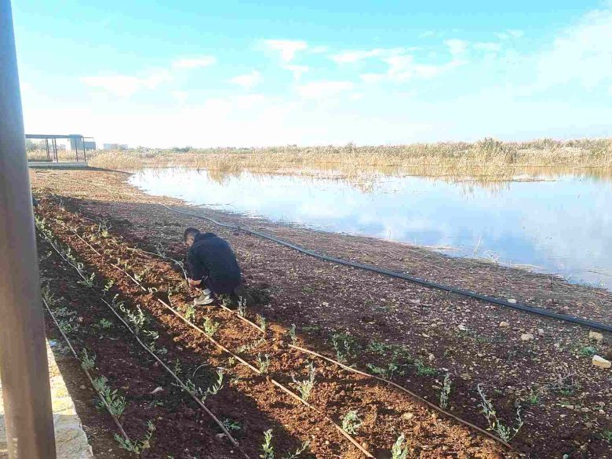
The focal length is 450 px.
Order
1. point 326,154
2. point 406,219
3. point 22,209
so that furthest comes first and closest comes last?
point 326,154, point 406,219, point 22,209

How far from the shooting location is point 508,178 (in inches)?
908

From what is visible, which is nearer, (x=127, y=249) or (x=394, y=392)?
(x=394, y=392)

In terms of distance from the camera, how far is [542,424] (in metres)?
3.43

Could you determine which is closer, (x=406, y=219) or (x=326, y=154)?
(x=406, y=219)

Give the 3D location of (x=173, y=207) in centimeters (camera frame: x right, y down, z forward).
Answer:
(-430, -71, 1464)

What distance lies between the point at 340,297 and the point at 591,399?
3.01m

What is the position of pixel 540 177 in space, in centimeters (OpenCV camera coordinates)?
(1208, -266, 2345)

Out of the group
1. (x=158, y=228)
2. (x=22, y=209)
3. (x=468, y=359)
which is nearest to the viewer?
(x=22, y=209)

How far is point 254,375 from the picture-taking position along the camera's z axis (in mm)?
3945

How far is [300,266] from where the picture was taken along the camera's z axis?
765cm

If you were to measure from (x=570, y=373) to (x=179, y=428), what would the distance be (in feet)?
11.3

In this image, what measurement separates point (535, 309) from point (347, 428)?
11.8ft

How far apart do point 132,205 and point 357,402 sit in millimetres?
12004

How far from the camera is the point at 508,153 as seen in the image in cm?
3062

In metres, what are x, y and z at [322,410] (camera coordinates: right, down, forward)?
(0.12, 1.39, 3.49)

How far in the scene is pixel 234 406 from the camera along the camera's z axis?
3.53 meters

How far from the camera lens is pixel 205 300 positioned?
5349 mm

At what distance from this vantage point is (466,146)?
132ft

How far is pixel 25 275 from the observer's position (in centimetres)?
145

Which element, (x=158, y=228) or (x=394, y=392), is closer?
(x=394, y=392)

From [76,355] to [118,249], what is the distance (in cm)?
382

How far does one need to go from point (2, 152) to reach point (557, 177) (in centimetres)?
2610
